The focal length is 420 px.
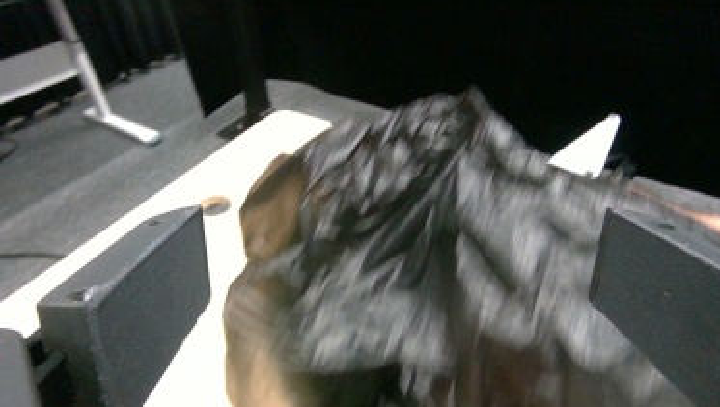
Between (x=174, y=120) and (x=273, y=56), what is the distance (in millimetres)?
566

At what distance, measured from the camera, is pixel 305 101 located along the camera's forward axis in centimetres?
204.7

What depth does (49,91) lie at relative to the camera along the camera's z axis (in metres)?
2.06

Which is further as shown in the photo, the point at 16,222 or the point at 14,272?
the point at 16,222

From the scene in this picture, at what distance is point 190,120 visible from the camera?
201.3 centimetres

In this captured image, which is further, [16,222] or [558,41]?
[16,222]

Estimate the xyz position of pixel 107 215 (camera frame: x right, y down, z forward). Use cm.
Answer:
(-91.5, 4.2, 151.7)

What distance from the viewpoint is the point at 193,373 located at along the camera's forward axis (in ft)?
1.26

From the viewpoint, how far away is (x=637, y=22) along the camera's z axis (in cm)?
116.1

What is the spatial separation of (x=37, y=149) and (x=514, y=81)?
2.00m

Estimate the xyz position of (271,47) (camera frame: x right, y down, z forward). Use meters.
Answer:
(-0.426, -0.752, 1.999)

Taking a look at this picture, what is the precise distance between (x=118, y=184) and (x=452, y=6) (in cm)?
142.3

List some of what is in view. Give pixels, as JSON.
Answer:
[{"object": "blurred bag", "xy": [437, 253]}]

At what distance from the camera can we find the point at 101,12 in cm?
218.6

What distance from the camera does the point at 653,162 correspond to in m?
1.38

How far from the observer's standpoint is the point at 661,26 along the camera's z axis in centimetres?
113.8

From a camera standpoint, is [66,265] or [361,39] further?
[361,39]

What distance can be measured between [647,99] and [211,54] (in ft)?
5.02
